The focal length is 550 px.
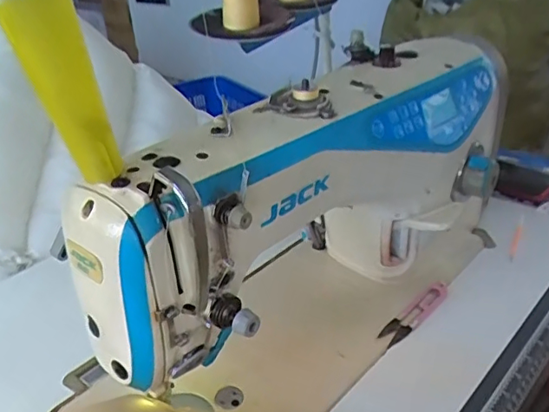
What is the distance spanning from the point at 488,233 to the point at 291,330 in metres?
0.283

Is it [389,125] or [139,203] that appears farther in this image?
[389,125]

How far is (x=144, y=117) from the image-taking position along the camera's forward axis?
868mm

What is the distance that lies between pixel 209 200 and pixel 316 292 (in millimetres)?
260

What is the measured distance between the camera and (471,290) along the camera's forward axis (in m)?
0.568

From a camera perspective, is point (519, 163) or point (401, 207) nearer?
point (401, 207)

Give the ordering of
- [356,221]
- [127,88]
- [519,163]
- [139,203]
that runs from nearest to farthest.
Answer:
[139,203] → [356,221] → [519,163] → [127,88]

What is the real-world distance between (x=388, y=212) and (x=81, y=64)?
317mm

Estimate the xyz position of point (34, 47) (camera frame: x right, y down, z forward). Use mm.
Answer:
(-131, -87, 300)

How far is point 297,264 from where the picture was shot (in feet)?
2.081

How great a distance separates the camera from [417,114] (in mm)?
483

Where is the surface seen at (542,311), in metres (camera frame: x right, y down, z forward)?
(0.262, 0.104, 0.537)

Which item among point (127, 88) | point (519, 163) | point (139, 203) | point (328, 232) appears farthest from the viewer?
point (127, 88)

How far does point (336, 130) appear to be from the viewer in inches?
16.49

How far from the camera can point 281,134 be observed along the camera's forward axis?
42.3 centimetres

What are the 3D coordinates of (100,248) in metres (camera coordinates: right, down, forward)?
(-0.106, 0.026, 0.334)

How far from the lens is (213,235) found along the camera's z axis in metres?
0.360

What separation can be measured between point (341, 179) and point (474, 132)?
0.183 m

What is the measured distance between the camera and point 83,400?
19.38 inches

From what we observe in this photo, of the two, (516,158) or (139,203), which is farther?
(516,158)

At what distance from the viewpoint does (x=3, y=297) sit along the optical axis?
671 mm

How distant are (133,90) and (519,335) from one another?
0.645 meters

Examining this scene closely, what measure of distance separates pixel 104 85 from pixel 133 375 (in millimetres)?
569
